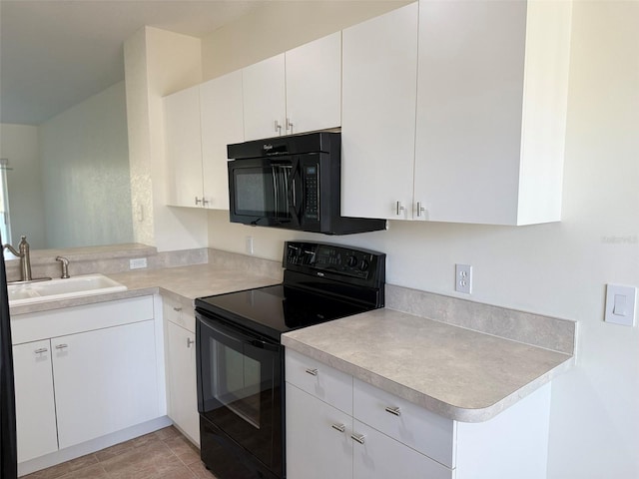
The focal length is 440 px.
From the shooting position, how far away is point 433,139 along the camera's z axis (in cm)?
142

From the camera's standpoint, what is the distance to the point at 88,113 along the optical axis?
5078 millimetres

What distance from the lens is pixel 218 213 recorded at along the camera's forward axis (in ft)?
10.3

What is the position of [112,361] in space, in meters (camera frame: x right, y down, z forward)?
(-1.13, 0.67, 2.39)

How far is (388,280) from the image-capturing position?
1985 mm

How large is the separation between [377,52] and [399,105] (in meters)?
0.23

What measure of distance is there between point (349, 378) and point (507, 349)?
1.81ft

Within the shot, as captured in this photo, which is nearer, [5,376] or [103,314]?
[5,376]

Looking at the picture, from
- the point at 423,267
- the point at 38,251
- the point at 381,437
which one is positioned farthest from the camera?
the point at 38,251

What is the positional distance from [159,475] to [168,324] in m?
0.77

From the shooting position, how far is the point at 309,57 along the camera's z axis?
1.85 m

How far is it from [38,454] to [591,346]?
252cm

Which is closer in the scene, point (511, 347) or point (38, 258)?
point (511, 347)

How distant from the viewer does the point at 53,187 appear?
21.7 feet

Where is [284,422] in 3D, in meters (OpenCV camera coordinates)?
(-0.14, 0.70, 1.69)

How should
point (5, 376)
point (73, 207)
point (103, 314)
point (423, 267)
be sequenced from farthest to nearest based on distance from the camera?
point (73, 207), point (103, 314), point (423, 267), point (5, 376)

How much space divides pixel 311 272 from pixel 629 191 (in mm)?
1392

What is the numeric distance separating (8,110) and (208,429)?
5.65 meters

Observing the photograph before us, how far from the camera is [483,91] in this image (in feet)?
4.22

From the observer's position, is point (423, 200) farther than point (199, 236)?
No

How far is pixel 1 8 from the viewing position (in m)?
2.48

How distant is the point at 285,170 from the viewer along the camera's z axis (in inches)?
73.9

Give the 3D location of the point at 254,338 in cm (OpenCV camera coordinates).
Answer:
(-27, 40, 178)
